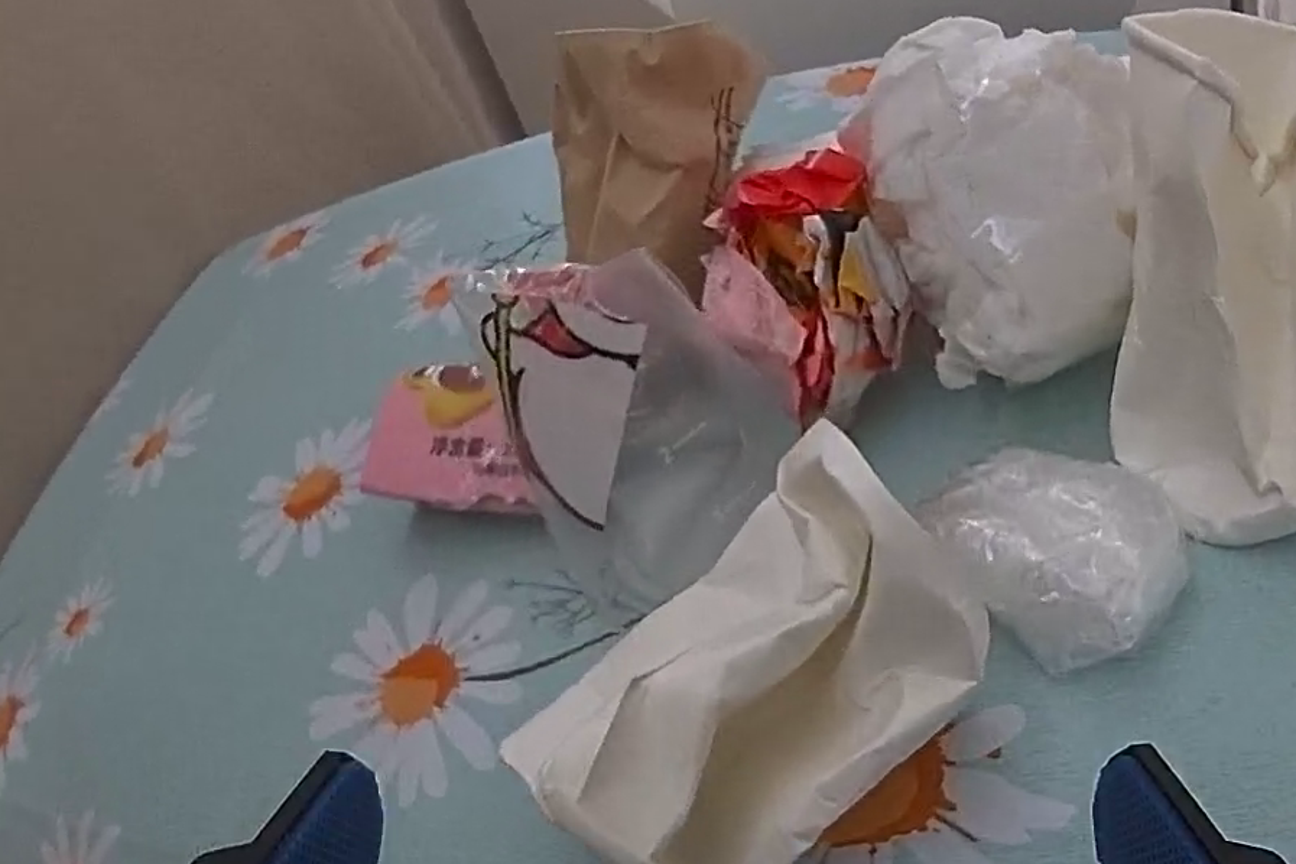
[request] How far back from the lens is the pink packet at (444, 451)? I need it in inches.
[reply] approx. 8.3 inches
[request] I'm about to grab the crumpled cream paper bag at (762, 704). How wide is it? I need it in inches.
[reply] approx. 2.5 inches
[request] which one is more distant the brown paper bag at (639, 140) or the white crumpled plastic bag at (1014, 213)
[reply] the brown paper bag
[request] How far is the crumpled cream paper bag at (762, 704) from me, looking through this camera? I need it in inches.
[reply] approx. 5.0 inches
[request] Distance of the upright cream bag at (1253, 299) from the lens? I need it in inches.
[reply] approx. 5.2 inches
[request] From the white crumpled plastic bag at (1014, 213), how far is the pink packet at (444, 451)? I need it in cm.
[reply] approx. 14.2 centimetres
